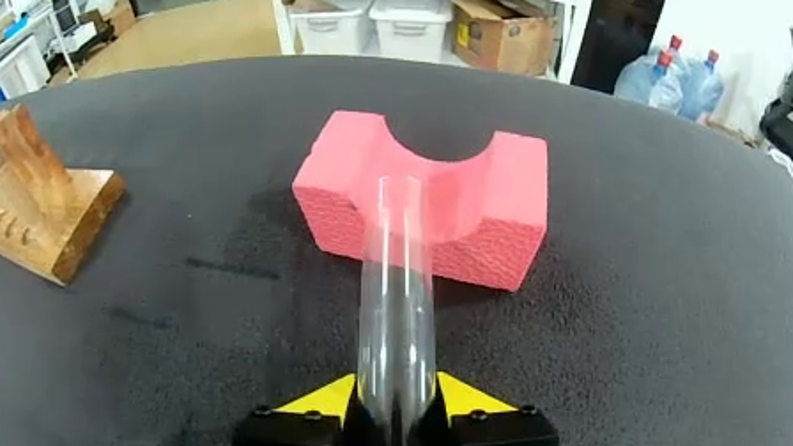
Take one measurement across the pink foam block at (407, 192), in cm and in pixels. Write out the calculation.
Real span ~ 8.0 cm
Edge pixels: (298, 173), (545, 218)
Apparent span = sqrt((545 - 298)**2 + (218 - 173)**2) = 251 px
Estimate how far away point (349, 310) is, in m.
0.132
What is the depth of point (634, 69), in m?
1.112
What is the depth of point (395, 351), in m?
0.094
